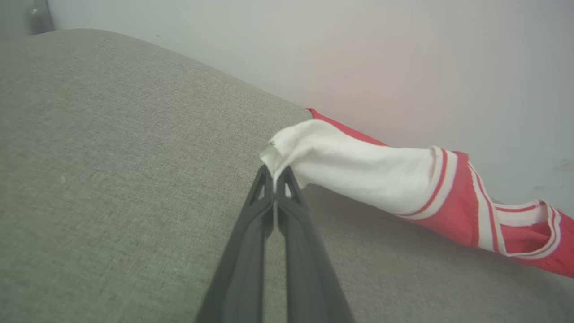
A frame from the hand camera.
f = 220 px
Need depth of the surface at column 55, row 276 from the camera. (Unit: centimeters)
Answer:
10.6 centimeters or so.
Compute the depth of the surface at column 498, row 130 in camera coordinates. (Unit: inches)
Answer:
Roughly 20.5 inches.
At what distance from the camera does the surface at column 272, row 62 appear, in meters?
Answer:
0.494 meters from the camera.
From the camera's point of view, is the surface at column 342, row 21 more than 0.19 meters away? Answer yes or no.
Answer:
Yes
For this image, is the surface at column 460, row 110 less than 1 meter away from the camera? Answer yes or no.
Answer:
Yes
